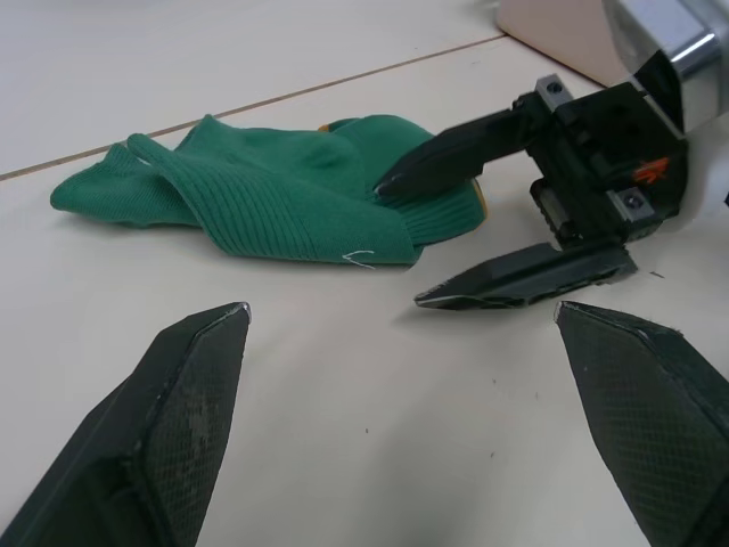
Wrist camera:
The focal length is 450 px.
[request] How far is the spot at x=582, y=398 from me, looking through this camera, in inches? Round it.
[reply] About 4 in
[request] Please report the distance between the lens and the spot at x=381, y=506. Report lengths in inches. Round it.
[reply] About 5 in
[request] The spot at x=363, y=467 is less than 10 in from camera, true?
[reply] Yes
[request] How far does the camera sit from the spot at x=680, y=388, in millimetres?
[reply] About 64 mm
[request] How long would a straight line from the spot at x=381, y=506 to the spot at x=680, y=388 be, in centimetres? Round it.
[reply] About 10 cm
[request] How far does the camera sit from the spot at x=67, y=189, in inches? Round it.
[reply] About 7 in
